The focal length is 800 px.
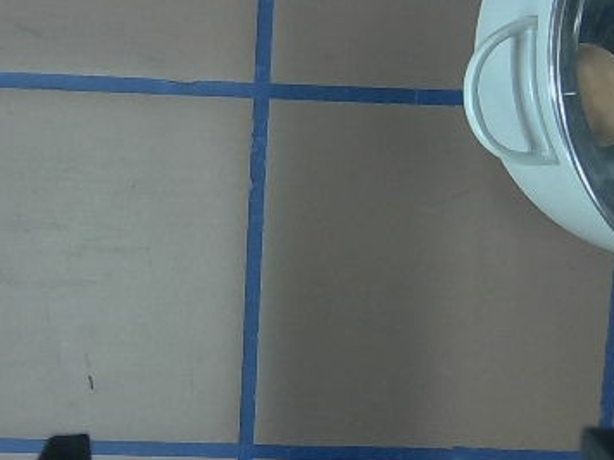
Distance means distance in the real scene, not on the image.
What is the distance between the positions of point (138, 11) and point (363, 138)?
6.39 inches

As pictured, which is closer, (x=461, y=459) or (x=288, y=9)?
(x=288, y=9)

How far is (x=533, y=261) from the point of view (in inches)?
20.96

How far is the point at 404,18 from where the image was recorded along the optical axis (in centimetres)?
49.6

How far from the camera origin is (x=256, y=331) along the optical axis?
0.528 m

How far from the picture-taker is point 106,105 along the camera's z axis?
492 mm

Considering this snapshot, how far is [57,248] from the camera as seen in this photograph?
0.508 metres

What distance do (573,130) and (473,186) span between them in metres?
0.143

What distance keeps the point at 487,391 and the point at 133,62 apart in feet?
1.037

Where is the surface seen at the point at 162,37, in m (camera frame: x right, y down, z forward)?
(-0.090, -0.120, 0.487)

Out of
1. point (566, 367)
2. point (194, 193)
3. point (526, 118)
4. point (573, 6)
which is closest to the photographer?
point (573, 6)

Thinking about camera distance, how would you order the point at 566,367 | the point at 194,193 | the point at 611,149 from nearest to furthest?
1. the point at 611,149
2. the point at 194,193
3. the point at 566,367

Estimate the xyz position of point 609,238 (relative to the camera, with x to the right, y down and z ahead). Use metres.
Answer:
(0.153, 0.004, 0.413)

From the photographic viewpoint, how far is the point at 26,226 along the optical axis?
1.651ft

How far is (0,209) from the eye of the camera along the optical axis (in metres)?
0.500

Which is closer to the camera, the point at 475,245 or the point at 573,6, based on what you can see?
the point at 573,6

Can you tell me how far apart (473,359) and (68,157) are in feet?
0.967

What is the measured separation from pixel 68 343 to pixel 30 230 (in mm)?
78

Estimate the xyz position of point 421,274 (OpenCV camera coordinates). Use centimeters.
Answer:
(7.4, 2.9, 52.9)

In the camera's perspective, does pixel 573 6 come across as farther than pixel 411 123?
No

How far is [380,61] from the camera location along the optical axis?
19.68 inches

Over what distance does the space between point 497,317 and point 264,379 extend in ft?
0.519

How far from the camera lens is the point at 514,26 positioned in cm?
38.7
